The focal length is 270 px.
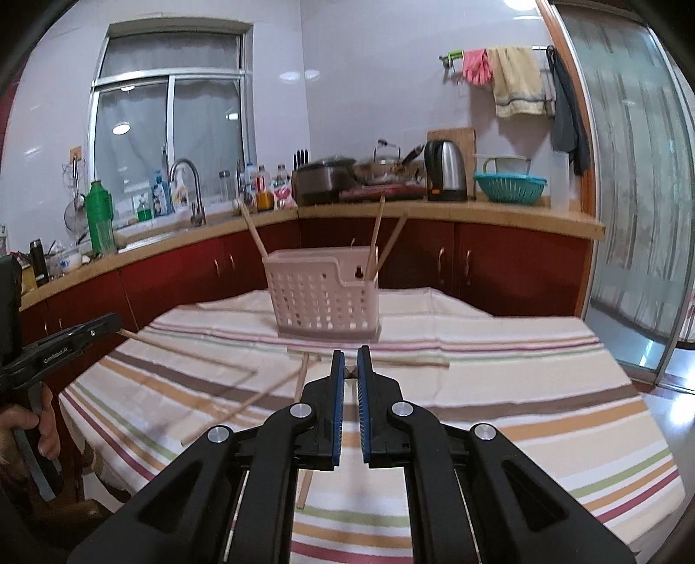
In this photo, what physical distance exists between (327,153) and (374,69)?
67.8 centimetres

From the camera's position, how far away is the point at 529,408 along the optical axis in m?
0.243

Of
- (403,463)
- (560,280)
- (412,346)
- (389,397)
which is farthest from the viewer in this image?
(560,280)

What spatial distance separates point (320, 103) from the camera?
5.021ft

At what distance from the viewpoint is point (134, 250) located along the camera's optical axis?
0.658 metres

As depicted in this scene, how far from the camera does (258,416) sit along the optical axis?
290 mm

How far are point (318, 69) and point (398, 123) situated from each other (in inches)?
34.49

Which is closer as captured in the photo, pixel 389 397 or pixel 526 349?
pixel 389 397

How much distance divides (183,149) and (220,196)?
1.373 ft

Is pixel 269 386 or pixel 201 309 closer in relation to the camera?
pixel 269 386

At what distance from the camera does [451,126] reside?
3.410 ft

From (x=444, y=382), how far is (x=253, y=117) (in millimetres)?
1796

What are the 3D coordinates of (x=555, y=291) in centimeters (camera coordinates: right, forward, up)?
(51.9, 52.8, 0.1)

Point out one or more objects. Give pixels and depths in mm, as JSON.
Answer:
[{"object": "kettle", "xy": [445, 172], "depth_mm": 783}, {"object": "striped tablecloth", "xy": [520, 390], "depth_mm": 276}, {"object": "pink perforated utensil basket", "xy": [324, 299], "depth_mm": 414}, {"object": "teal colander", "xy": [511, 187], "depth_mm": 747}]

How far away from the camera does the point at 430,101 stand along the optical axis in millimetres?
1052

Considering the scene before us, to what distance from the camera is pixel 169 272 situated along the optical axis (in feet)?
2.547

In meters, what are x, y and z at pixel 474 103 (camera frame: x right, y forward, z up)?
(0.577, 0.909, 0.877)

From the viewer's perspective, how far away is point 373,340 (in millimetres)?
430
